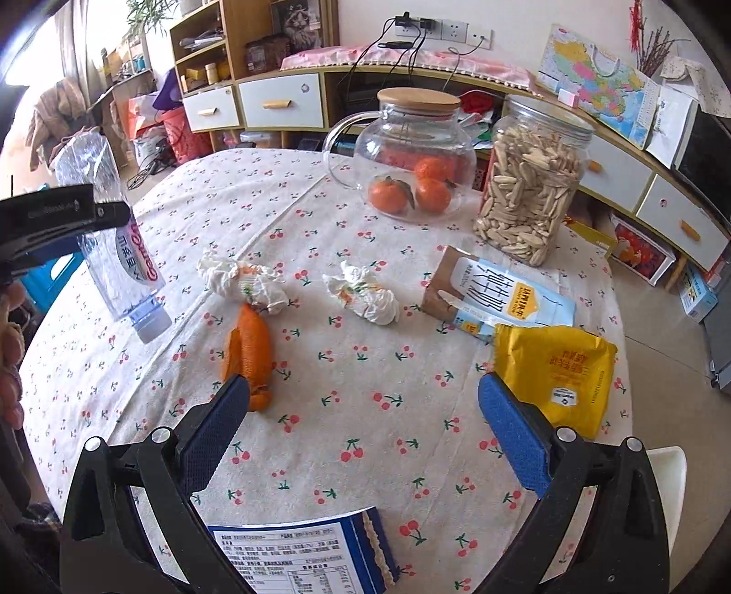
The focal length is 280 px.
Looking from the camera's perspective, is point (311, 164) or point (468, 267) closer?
point (468, 267)

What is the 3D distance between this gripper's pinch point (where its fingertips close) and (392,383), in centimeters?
6.1

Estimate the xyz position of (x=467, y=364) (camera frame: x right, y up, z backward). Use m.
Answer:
(0.073, -0.047, -0.190)

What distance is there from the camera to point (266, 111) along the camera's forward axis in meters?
0.802

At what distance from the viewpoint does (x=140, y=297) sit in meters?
0.150

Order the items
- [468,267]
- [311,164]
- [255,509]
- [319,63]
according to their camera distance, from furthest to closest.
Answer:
1. [319,63]
2. [311,164]
3. [468,267]
4. [255,509]

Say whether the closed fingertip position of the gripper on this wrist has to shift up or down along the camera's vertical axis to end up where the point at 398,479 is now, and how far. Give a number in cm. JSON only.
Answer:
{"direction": "down", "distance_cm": 7.3}

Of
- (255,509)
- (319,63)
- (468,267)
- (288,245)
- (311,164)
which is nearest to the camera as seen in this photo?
(255,509)

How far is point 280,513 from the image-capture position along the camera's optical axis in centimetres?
13.0

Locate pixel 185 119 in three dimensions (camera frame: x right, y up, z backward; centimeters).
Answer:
(-90.2, 89.5, -97.8)

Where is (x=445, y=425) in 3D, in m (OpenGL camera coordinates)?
(0.051, -0.082, -0.164)

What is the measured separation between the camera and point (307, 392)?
181mm

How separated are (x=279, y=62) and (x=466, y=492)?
1.271 m

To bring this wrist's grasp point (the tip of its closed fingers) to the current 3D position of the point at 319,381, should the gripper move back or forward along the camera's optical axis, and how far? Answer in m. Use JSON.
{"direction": "forward", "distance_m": 0.056}

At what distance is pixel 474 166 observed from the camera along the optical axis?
253mm

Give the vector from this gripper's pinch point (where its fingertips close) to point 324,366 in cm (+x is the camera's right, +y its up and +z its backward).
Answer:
(-3.0, -1.1, -6.3)

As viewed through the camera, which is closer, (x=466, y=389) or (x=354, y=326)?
(x=466, y=389)

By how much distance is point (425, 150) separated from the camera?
235 millimetres

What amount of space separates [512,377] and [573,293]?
0.514ft

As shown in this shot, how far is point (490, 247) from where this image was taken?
26.1 cm

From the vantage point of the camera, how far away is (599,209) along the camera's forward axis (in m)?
0.680

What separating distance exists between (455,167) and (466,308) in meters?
0.147

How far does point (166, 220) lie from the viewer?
0.311 metres

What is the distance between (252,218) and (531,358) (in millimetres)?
296

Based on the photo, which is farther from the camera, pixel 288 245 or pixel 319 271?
pixel 288 245

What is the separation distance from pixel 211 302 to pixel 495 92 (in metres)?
0.781

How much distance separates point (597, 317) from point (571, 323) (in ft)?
0.301
